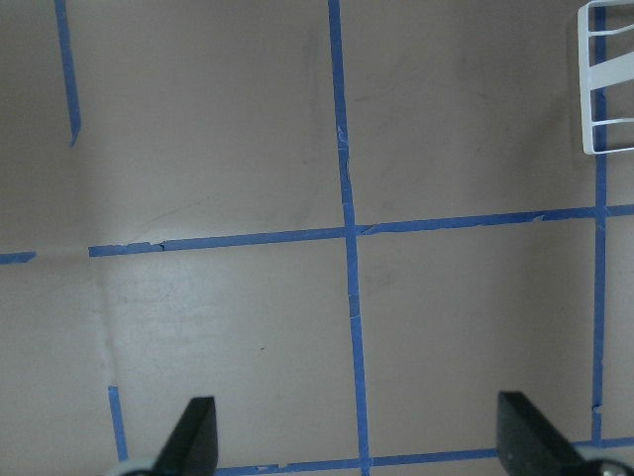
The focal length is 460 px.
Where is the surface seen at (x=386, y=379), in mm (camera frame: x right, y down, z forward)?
(67, 140, 458)

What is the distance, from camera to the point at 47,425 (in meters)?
0.47

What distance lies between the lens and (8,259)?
44.0 cm

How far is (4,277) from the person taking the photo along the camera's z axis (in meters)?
0.44

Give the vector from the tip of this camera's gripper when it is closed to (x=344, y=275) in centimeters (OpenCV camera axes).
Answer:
(1.2, -2.2, 28.3)

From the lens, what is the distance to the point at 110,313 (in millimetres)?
448

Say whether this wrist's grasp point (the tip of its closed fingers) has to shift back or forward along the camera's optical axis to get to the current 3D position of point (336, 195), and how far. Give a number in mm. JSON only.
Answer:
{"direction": "forward", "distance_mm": 272}

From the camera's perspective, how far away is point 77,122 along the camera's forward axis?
42.2cm

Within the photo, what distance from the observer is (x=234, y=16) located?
40.8cm

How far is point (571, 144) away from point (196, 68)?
0.35m

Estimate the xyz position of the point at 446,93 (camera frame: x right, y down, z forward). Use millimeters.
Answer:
(115, -131, 418)

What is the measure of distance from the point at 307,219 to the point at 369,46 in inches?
6.53

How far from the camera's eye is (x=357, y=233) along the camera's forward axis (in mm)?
437

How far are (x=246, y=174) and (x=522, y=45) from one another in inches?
10.82

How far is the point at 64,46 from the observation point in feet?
1.35

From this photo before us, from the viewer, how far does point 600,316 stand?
0.45 meters

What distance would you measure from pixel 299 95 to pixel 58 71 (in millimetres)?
219

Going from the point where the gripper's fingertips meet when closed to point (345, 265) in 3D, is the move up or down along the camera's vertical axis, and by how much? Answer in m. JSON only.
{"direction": "up", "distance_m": 0.032}

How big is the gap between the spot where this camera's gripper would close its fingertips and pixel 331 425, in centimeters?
33.3

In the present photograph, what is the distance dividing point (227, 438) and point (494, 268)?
0.32m

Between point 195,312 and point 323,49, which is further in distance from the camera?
point 195,312

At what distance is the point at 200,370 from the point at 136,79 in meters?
0.28

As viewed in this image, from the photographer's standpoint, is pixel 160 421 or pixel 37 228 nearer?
pixel 37 228

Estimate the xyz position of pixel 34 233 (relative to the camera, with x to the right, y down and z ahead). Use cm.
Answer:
(-27.1, -0.4, 43.6)
